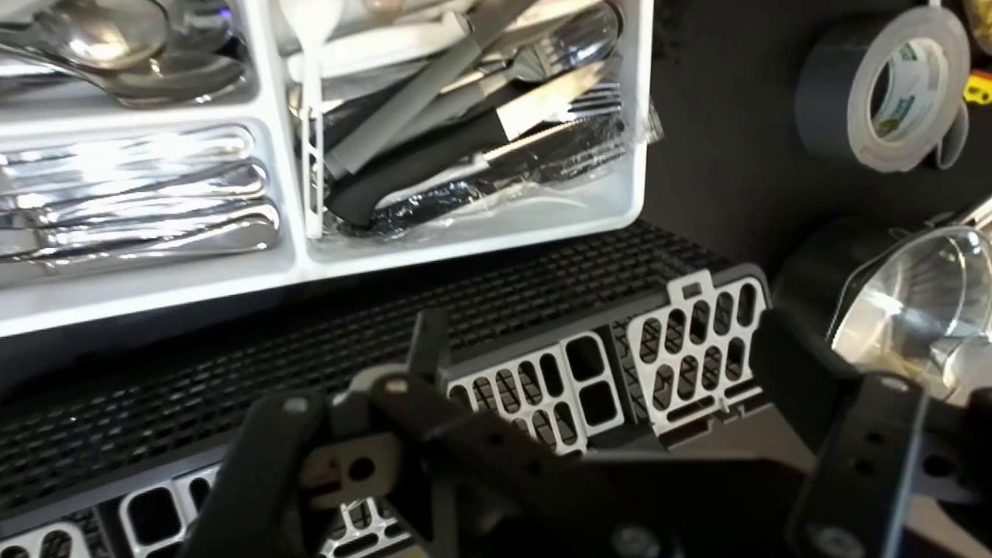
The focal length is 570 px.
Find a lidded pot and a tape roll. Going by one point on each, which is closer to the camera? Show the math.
Lidded pot: pixel (922, 302), depth ≈ 50.8 cm
Tape roll: pixel (845, 86), depth ≈ 41.0 cm
Depths: 41.0 < 50.8
Closer: tape roll
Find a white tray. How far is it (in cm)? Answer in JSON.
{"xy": [306, 266], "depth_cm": 32.3}
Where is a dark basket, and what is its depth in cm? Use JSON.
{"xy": [504, 302], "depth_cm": 34.1}
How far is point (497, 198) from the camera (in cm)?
36.5
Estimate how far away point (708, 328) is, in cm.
31.7
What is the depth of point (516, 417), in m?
0.30
